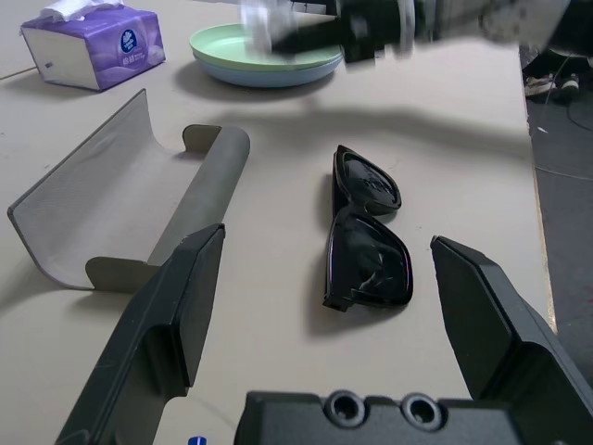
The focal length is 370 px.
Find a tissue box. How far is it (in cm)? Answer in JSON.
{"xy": [97, 51], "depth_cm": 39.5}
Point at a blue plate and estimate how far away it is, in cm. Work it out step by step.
Pixel: (258, 79)
Edge pixels: (204, 70), (329, 73)
Apparent span = sqrt((329 - 204)^2 + (73 - 70)^2) = 125 px
True span: about 14.7 cm
Distance = focal length * true span / apparent span = 370 * 14.7 / 125 = 43.5 cm
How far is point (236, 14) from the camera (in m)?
0.666
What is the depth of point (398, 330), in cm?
19.8
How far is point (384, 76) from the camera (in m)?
0.464
